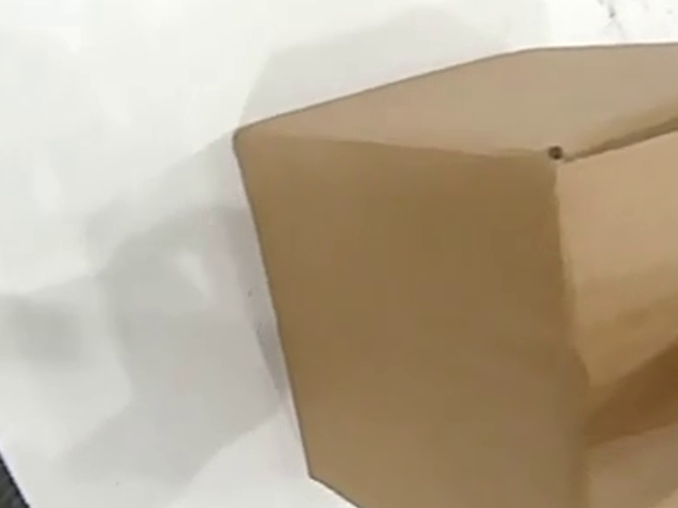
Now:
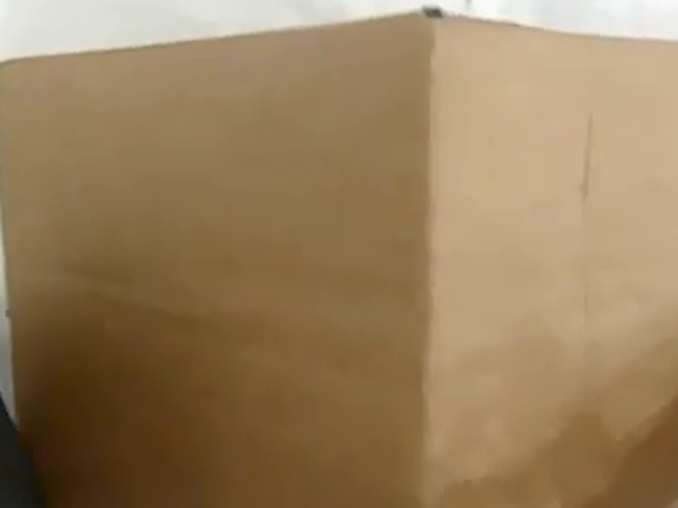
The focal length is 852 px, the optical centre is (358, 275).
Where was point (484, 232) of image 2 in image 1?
moved
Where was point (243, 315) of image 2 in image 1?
moved
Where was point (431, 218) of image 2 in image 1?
moved
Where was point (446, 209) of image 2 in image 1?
moved
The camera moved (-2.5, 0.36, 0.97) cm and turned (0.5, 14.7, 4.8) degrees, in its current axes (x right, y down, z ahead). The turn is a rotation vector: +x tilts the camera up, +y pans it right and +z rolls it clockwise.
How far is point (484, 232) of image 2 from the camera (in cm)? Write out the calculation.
In image 1: it moved, so can't triangulate
Depth by eye ~ 7.8 cm
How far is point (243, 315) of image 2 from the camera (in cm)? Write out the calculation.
In image 1: it moved, so can't triangulate
Depth by eye ~ 9.3 cm
